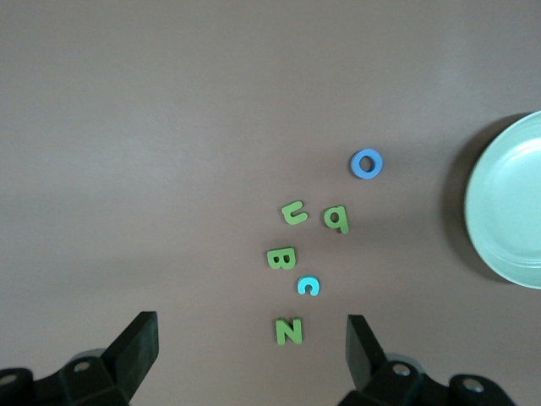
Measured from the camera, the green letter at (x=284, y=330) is thirty-nine centimetres away.
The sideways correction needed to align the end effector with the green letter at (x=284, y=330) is two centimetres right.
